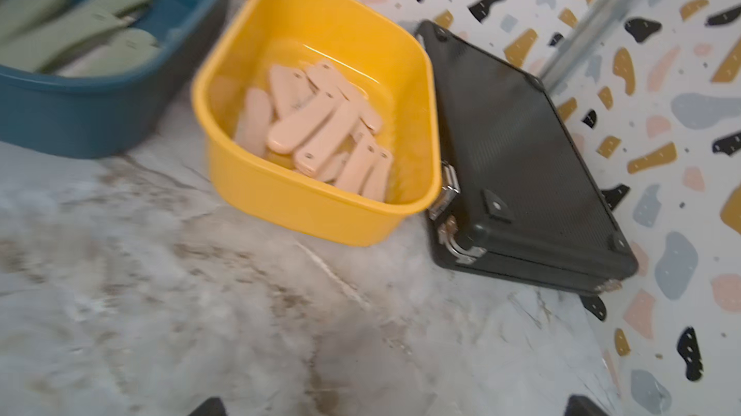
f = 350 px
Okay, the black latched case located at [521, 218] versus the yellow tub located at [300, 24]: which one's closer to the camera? the black latched case
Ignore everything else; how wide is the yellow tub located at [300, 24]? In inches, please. 6.5 in
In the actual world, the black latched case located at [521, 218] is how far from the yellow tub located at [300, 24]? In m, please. 0.275 m
